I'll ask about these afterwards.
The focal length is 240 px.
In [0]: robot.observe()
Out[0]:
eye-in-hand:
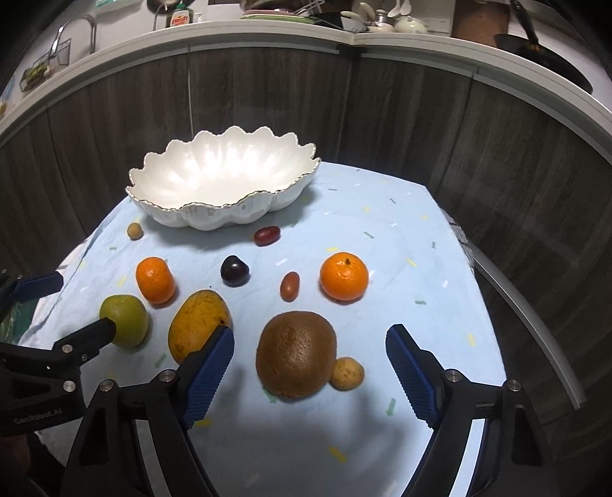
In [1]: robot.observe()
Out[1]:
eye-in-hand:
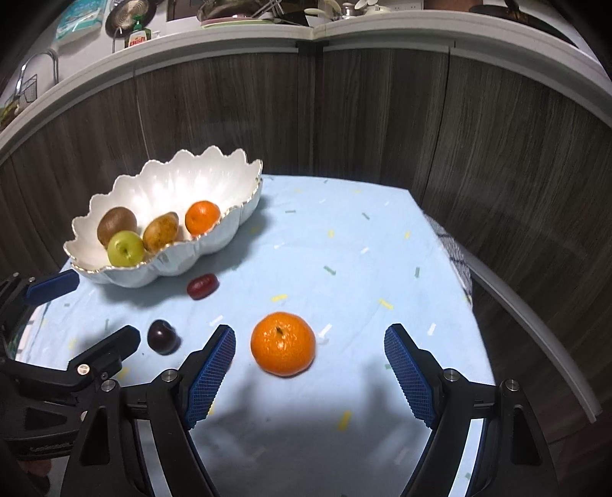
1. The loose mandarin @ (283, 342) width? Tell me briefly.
Looks like 45 mm.
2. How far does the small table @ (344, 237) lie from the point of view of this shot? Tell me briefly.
Somewhere near 277 mm.
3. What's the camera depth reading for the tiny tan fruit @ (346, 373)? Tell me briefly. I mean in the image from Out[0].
Close to 151 mm.
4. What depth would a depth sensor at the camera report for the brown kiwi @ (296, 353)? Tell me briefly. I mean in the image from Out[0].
The depth is 136 mm.
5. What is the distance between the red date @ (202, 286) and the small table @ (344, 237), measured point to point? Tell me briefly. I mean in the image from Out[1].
Around 168 mm, point to point.
